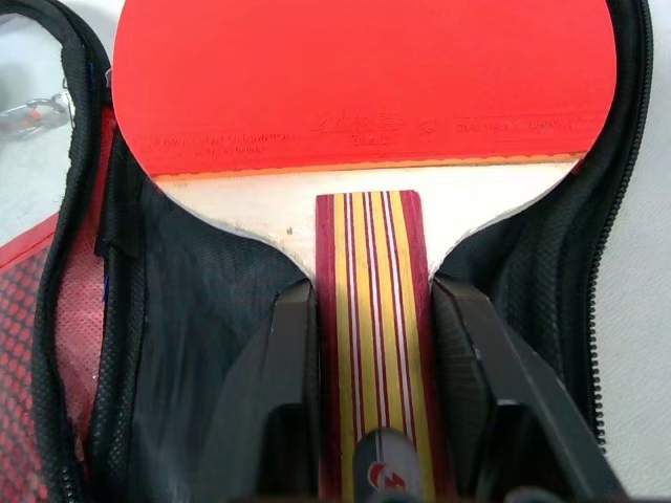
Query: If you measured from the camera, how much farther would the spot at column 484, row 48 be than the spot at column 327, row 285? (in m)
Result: 0.025m
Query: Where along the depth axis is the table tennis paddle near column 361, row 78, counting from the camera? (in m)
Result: 0.112m
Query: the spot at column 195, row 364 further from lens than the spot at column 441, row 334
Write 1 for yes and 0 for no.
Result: 1
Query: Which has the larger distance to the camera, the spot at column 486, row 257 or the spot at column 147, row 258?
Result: the spot at column 147, row 258
